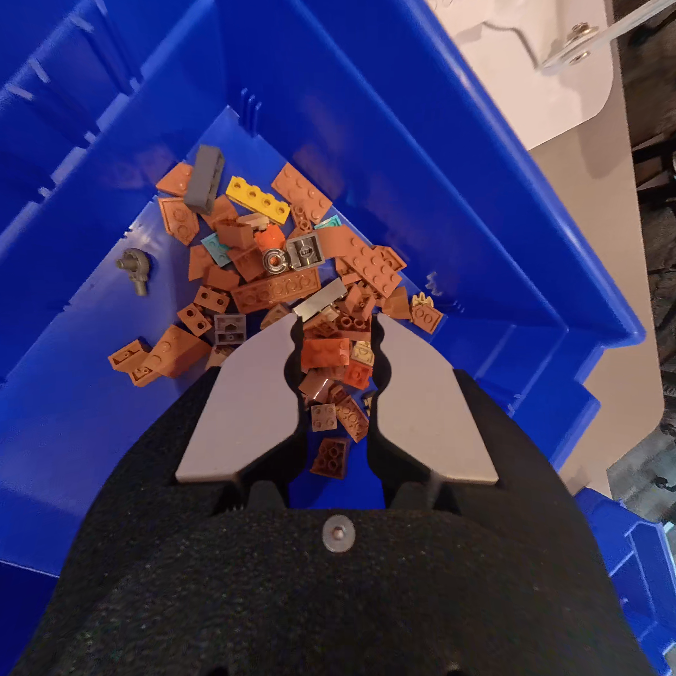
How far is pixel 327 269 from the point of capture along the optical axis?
0.176 m

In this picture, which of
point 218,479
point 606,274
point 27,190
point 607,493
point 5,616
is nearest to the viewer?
point 218,479

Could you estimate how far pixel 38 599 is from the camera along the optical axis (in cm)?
14.5

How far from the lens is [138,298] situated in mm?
148

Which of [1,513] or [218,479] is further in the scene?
[1,513]

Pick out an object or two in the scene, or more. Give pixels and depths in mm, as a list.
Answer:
- bin [439,183]: 111 mm

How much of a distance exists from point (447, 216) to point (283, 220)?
8.4cm

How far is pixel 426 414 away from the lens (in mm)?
77

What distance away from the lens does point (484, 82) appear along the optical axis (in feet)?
0.607

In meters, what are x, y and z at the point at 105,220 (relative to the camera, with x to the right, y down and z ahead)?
(-0.102, -0.051, 0.124)

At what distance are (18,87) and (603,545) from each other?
16.87 inches

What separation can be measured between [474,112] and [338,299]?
0.345ft

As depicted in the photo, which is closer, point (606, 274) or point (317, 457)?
point (606, 274)

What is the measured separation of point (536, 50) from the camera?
0.187m

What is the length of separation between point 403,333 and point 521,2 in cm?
19.7

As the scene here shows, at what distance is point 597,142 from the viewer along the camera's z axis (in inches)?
8.83

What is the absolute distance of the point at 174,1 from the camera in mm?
90

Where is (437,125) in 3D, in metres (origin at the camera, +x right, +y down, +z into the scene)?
(0.032, -0.069, 0.093)
